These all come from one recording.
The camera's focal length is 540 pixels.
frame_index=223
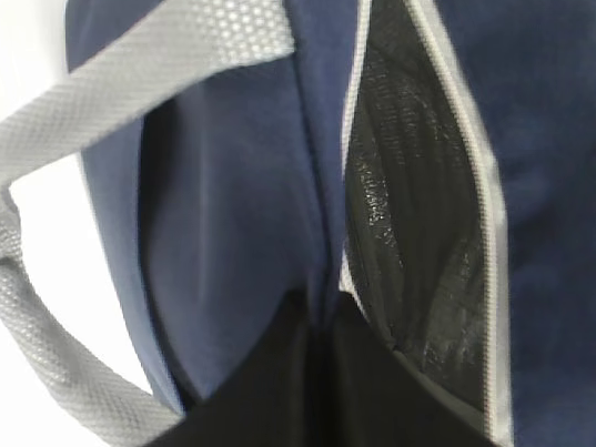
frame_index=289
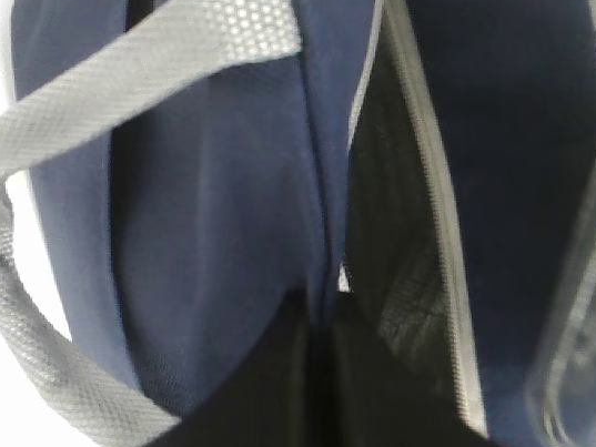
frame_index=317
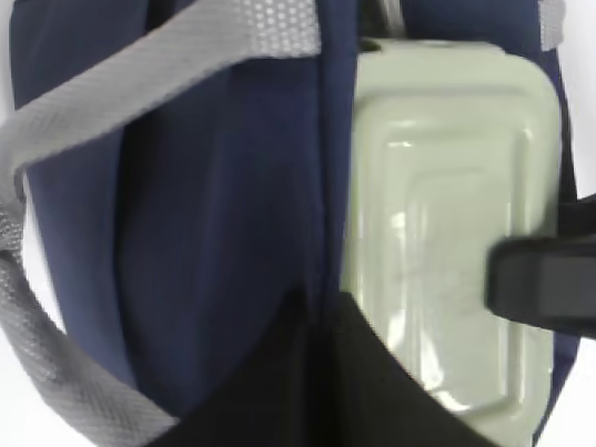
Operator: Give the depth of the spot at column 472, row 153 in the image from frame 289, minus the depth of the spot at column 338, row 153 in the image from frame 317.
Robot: 1.2 inches
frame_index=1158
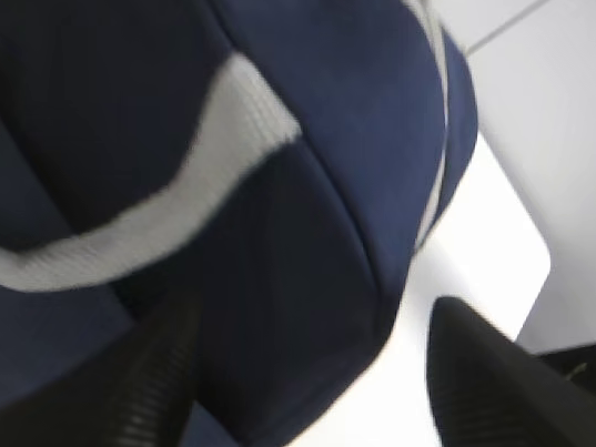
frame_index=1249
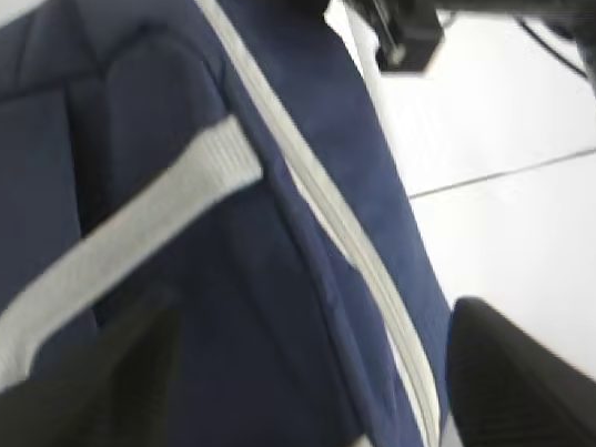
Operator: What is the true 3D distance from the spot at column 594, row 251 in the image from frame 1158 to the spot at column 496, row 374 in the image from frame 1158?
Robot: 26.7 inches
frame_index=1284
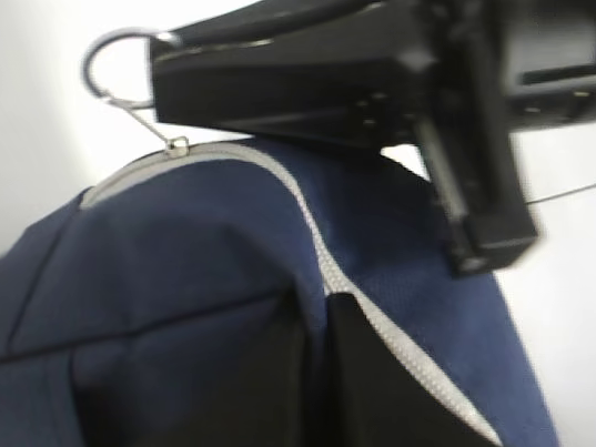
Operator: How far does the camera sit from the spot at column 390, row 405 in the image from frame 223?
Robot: 3.0 inches
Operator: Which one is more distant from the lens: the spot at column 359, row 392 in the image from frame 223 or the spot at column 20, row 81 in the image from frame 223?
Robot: the spot at column 20, row 81 in the image from frame 223
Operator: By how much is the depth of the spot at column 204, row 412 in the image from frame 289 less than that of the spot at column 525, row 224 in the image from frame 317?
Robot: 3.2 inches
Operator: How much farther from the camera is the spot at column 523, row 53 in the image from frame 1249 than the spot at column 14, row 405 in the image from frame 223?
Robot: 15.7 inches
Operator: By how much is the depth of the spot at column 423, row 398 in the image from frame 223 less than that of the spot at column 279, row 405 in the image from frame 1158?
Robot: 2.7 inches
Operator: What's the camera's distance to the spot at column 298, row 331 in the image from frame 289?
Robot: 3.8 inches
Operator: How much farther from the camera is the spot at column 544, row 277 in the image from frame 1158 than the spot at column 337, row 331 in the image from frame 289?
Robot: 18.5 inches
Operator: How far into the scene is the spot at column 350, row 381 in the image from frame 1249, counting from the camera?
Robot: 6.5 inches
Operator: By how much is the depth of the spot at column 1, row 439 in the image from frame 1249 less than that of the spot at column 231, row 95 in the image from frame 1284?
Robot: 3.3 inches
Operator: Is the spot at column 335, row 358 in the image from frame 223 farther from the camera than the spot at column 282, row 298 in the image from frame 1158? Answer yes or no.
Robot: no
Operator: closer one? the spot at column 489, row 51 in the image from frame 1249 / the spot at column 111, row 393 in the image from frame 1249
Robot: the spot at column 111, row 393 in the image from frame 1249
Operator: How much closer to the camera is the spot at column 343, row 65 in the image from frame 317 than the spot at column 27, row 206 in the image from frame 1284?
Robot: 9.6 inches
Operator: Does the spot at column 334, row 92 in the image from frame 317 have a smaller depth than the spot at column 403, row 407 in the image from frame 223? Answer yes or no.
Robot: no
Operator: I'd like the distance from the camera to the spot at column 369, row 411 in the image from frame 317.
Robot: 2.9 inches
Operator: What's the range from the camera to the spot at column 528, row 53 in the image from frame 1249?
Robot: 27.6 inches
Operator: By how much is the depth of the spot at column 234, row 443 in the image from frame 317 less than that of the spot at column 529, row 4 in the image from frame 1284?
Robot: 2.8 inches
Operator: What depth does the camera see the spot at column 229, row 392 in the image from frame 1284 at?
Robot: 3.1 inches
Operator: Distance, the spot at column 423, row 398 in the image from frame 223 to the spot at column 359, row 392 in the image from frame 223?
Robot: 0.4 inches
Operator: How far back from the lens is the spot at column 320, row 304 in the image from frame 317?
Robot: 4.3 inches
